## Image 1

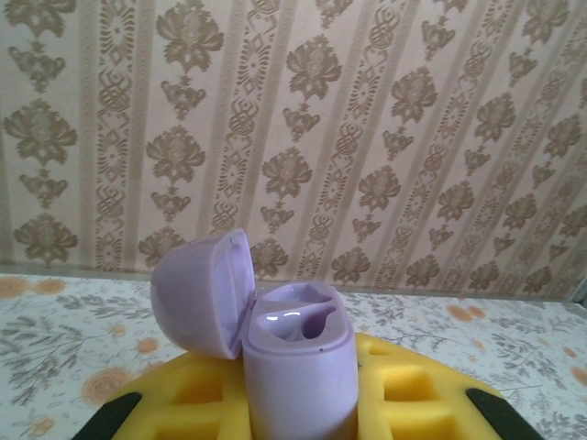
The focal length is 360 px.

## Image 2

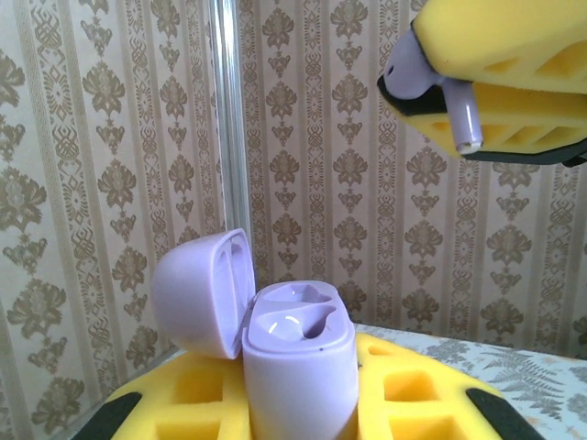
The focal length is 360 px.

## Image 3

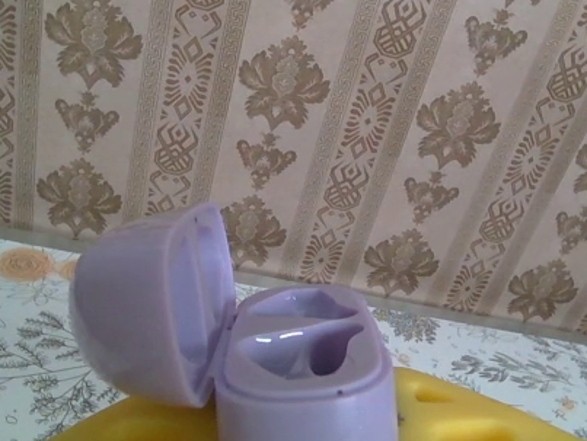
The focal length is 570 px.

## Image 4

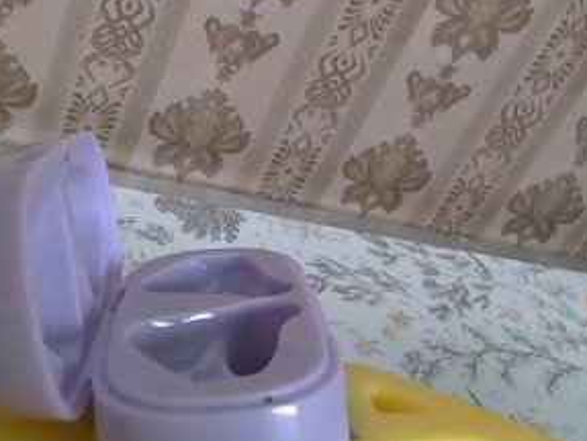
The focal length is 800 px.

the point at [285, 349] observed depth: 67 mm
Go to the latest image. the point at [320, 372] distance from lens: 64 mm
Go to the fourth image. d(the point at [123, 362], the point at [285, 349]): 13 mm
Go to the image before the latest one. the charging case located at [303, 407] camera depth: 55 mm
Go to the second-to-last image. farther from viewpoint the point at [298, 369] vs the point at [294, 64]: the point at [294, 64]
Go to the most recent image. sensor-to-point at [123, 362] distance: 66 mm
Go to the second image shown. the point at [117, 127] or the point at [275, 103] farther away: the point at [275, 103]
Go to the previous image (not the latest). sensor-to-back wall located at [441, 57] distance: 416 mm
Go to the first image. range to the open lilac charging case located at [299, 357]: 54 mm
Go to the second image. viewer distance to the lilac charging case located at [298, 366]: 54 mm
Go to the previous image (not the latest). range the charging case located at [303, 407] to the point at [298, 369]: 16 mm
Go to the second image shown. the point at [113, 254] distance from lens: 530 mm
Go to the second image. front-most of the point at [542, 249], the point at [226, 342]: the point at [226, 342]
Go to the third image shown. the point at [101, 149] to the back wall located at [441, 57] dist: 274 mm
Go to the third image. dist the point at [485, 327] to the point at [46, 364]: 352 mm
